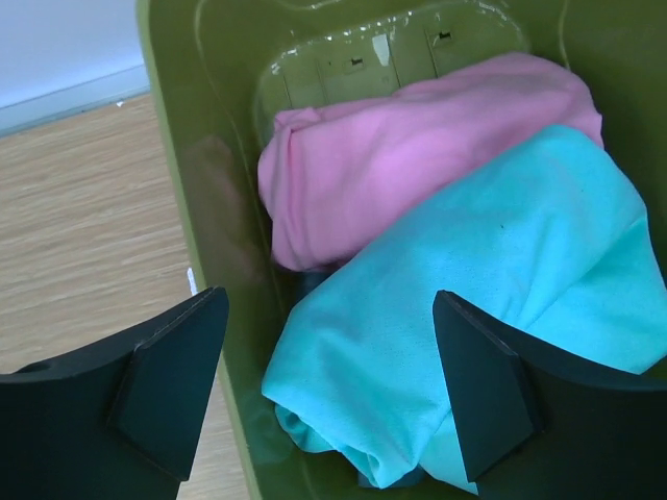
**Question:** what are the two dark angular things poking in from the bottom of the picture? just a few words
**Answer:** the gripper's fingers

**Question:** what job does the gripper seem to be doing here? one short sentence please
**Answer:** it seems to be picking up or dropping off cloth items in a container.

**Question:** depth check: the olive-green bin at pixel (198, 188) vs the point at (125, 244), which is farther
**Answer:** the point at (125, 244)

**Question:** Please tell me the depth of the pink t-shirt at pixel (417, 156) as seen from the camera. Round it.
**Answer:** approximately 26 cm

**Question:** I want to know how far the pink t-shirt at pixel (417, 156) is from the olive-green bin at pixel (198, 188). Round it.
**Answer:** approximately 13 cm

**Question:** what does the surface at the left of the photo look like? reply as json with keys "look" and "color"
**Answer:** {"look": "wood grain", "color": "light brown"}

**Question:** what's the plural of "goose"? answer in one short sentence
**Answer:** the plural of "goose" is "geese".

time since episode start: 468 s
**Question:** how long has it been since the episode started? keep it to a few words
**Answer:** 468 s

